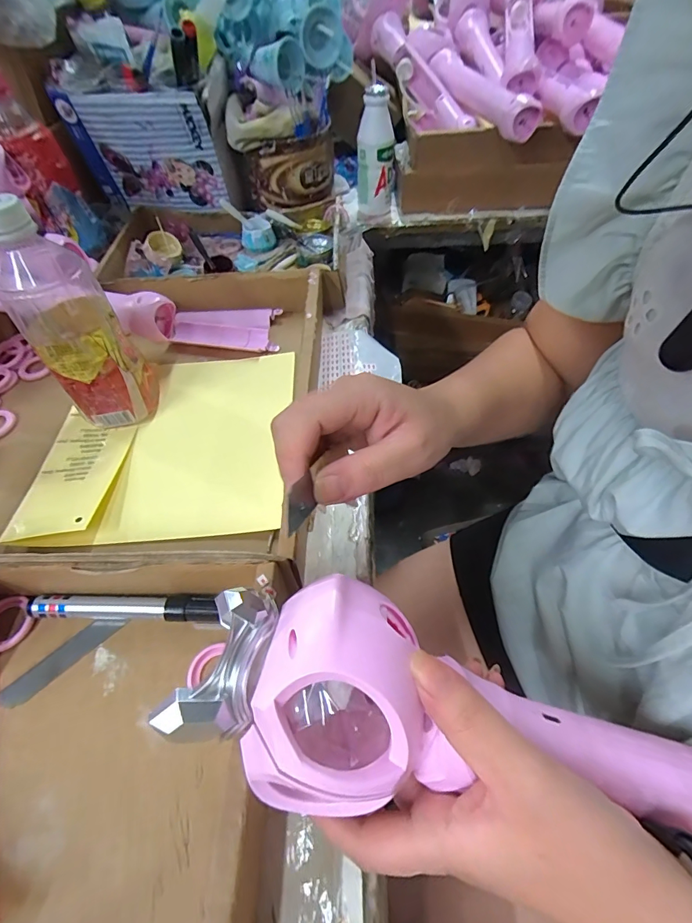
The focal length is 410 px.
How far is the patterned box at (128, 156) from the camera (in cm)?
52.4
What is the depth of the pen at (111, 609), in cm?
28.7
